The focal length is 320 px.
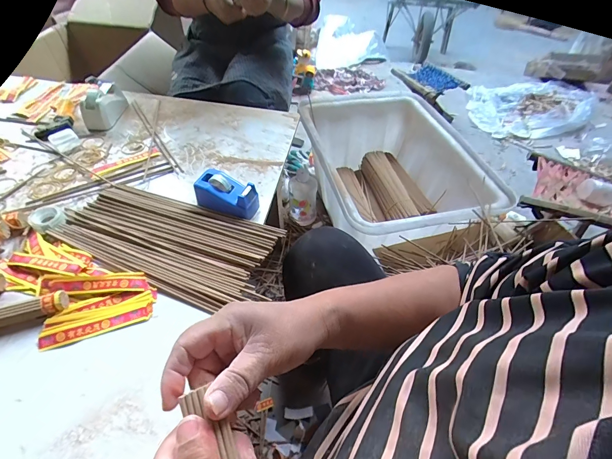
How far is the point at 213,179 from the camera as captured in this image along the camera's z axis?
52.7 cm

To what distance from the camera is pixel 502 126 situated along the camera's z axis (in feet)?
4.944

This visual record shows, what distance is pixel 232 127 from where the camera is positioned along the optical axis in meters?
0.731

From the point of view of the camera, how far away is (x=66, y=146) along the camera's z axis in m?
0.650

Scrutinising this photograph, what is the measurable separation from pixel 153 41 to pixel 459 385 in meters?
1.296

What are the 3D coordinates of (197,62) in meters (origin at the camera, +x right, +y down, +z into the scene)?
(-0.309, -0.474, 0.923)

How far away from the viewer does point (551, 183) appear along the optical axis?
82.8 centimetres

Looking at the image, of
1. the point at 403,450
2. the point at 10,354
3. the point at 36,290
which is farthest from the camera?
the point at 36,290

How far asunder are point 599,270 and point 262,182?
0.504 m

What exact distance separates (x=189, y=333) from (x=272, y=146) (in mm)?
527

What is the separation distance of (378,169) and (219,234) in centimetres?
69.6

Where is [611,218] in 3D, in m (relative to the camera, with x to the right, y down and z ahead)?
(0.702, -0.026, 0.745)

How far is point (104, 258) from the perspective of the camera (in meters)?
0.474

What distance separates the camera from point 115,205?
1.781ft

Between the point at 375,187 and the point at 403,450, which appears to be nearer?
the point at 403,450

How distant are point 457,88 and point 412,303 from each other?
140.6 centimetres

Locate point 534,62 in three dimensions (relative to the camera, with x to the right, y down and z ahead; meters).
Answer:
(1.421, -1.038, 2.015)

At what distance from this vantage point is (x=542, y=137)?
148.9cm

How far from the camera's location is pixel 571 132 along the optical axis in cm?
150.4

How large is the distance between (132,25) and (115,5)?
0.071m

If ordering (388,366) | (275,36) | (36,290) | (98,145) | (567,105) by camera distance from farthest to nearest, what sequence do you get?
(567,105)
(275,36)
(98,145)
(36,290)
(388,366)

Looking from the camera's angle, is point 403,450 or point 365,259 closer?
point 403,450

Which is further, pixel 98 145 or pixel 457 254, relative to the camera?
pixel 457 254
